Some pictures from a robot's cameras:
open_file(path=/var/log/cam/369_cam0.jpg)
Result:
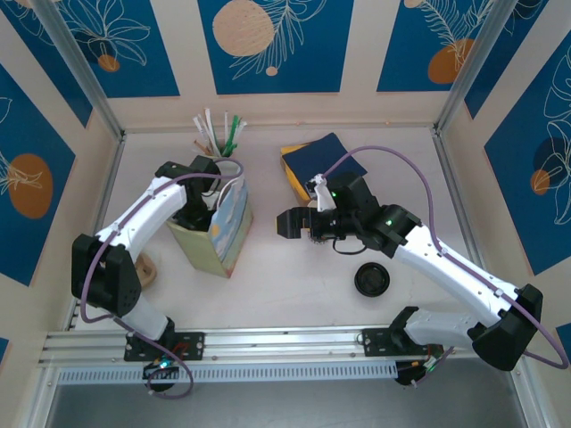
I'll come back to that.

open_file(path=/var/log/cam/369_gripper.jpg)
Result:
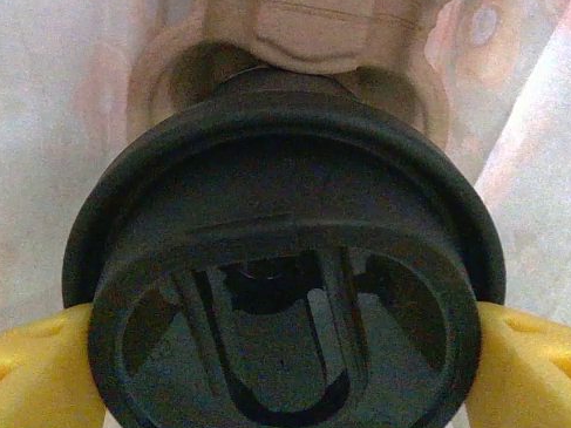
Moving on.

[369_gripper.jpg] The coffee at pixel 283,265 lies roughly 0.9 inches from the fingertips.
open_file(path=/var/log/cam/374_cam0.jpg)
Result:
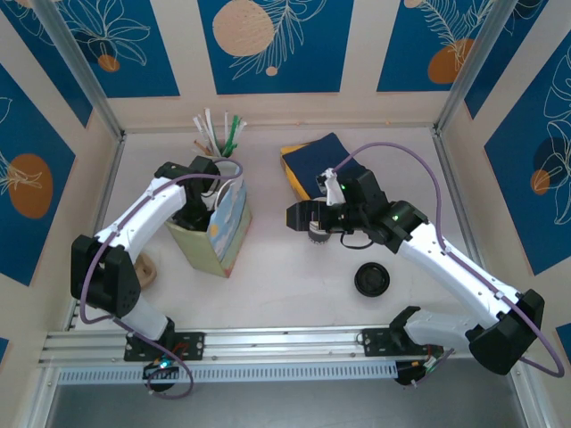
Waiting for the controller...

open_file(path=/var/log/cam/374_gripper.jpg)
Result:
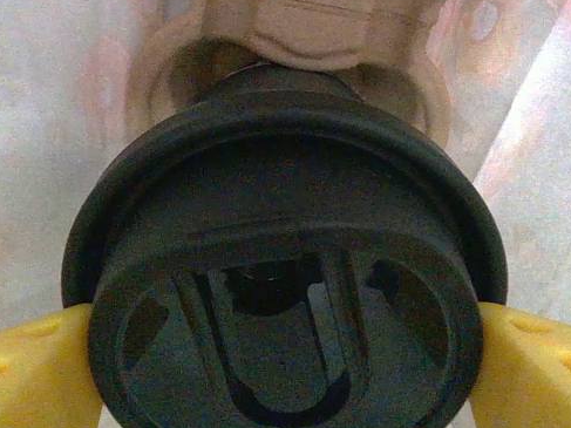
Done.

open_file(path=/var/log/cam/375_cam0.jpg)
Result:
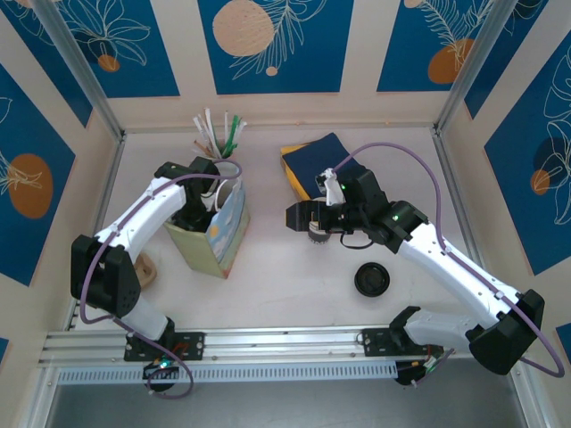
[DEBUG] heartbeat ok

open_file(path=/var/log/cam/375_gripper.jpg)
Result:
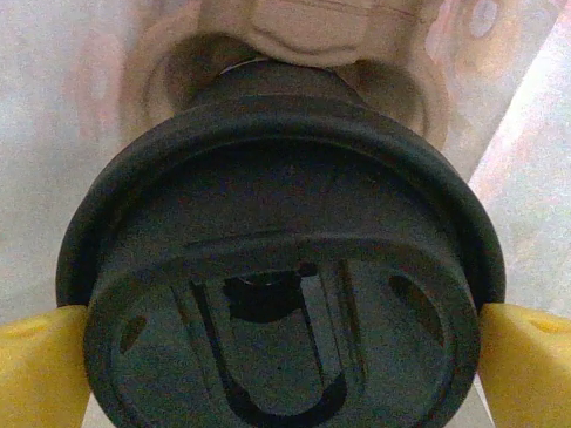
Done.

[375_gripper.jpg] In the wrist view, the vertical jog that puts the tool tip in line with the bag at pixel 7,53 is 1.2 inches up.
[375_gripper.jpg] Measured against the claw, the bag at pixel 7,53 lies left.
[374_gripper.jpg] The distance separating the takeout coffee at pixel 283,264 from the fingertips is 0.9 inches.
